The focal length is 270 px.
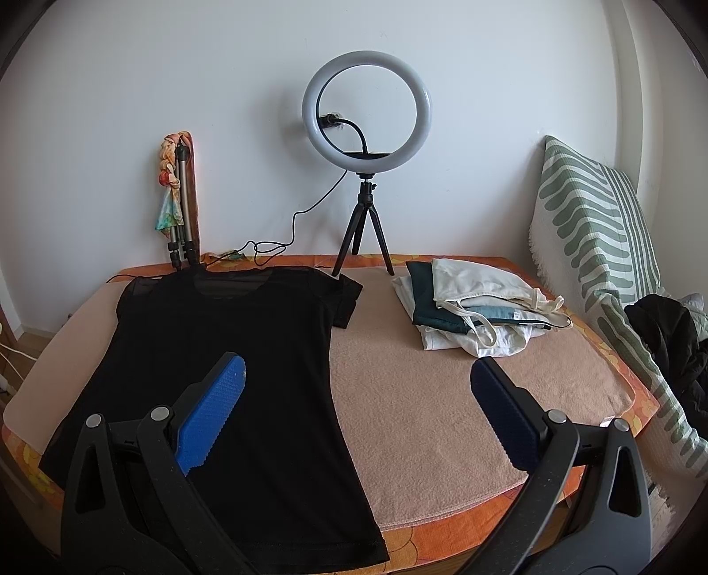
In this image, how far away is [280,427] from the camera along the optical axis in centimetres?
25.7

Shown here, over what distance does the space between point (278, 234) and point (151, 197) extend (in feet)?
1.251

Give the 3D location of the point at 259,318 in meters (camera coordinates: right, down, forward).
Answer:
(-0.159, 0.061, 0.431)

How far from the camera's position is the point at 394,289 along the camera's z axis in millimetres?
551

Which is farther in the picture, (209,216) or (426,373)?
(209,216)

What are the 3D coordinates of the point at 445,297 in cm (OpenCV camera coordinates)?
(14.1, 2.4, 40.7)

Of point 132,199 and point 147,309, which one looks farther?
point 132,199

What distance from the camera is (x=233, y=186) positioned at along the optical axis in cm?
58.8

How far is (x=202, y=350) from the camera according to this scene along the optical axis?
0.350 metres

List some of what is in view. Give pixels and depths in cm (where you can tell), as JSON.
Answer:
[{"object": "tripod", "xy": [366, 197], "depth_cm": 55.7}, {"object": "striped cushion", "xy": [597, 230]}, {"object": "black short-sleeved T-shirt", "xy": [217, 351]}, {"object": "peach-covered table", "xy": [421, 398], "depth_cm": 30.6}]

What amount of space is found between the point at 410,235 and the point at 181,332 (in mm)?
584

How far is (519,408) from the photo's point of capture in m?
0.068

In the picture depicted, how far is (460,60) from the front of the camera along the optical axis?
487mm

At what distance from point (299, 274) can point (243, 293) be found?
127 millimetres

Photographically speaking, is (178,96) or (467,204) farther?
(467,204)

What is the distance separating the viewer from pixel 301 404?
28.7cm

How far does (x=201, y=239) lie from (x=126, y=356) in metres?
0.403

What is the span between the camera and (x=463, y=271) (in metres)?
0.474
